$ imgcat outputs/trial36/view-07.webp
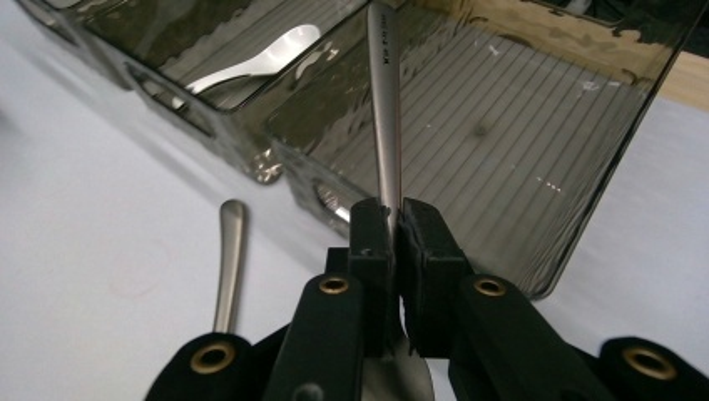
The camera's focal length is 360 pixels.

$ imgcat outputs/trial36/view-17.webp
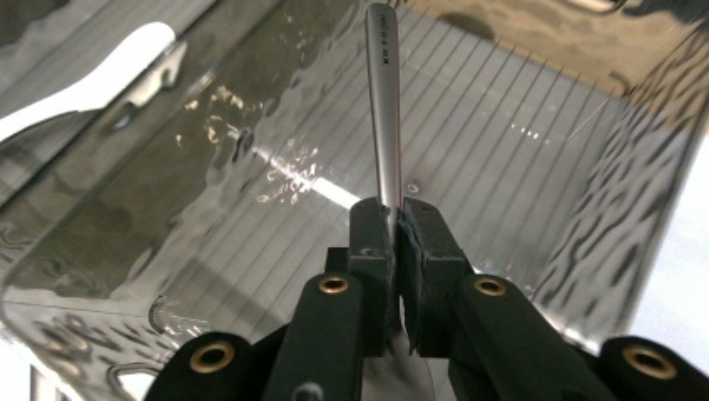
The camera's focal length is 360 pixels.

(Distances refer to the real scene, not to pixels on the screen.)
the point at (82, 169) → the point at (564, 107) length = 231 millimeters.
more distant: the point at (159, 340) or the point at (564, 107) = The point at (564, 107).
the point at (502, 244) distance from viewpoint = 178 millimeters.
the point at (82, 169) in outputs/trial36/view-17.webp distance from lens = 124 millimeters.
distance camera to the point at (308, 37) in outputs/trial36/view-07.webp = 306 millimeters.
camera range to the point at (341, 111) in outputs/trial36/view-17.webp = 207 millimeters.
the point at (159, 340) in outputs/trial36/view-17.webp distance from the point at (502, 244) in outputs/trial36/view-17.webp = 166 millimeters.
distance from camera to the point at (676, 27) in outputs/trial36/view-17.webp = 175 millimeters.
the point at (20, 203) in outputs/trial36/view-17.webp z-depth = 114 millimeters.
